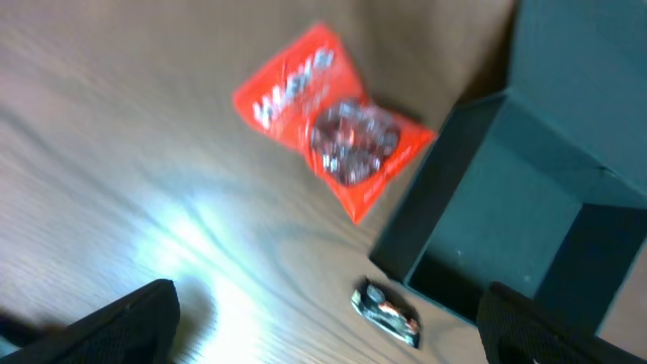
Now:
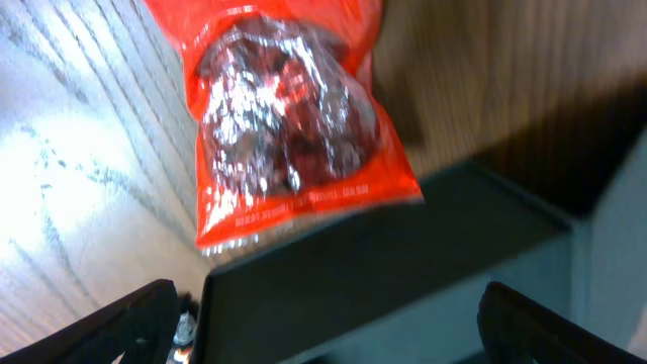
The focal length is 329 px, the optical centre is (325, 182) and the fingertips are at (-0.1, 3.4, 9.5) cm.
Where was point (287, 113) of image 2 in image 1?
[353, 140]
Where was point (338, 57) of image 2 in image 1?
[358, 105]
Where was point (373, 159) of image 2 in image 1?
[402, 133]
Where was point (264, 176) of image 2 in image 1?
[362, 171]
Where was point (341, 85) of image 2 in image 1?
[367, 113]
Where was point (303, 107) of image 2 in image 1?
[358, 133]
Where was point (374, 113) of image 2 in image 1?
[390, 115]
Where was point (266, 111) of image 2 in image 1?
[345, 146]
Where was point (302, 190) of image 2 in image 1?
[382, 166]
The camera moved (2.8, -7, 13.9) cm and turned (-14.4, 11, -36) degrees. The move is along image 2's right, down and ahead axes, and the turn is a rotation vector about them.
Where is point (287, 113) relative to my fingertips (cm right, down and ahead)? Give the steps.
Same point in image 1: (353, 140)
Lens distortion: small
Without the rotation = (353, 140) rotated by (14.4, -11, 36) degrees = (340, 64)
Parallax in x = 340 - 287 = 53 px
Pixels from centre = 340 - 325 = 15 px
Depth = (focal length * move right - pixels from centre * move ahead) / parallax = (329 * 2.8 - 15 * 13.9) / 53 = (921.2 - 208.5) / 53 = 712.7 / 53 = 13.4 cm
Right of the camera = (x - centre x) * depth / focal length = (287 - 325) * 13.4 / 329 = -1.5 cm
Down from the camera = (y - centre y) * depth / focal length = (113 - 182) * 13.4 / 329 = -2.8 cm
From the fingertips = (right, down, depth) - fingertips = (-1.5, -2.8, 13.4) - (-0.1, 3.4, 9.5) = (-1.4, -6.2, 3.9) cm
Between the fingers? no
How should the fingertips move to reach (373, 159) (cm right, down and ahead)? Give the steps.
Same point in image 1: (402, 133)
Lens distortion: small
Without the rotation = (402, 133) rotated by (14.4, -11, 36) degrees = (383, 90)
Parallax in y = 90 - 159 = -69 px
Pixels from centre = 90 - 182 = -92 px
Depth = (focal length * move down - pixels from centre * move ahead) / parallax = (329 * (-7) - (-92) * 13.9) / (-69) = (-2303 - (-1278.8)) / (-69) = -1024.2 / (-69) = 14.8 cm
Right of the camera = (x - centre x) * depth / focal length = (373 - 325) * 14.8 / 329 = 2.2 cm
Down from the camera = (y - centre y) * depth / focal length = (159 - 182) * 14.8 / 329 = -1.0 cm
From the fingertips = (right, down, depth) - fingertips = (2.2, -1.0, 14.8) - (-0.1, 3.4, 9.5) = (2.3, -4.4, 5.3) cm
Between the fingers? no
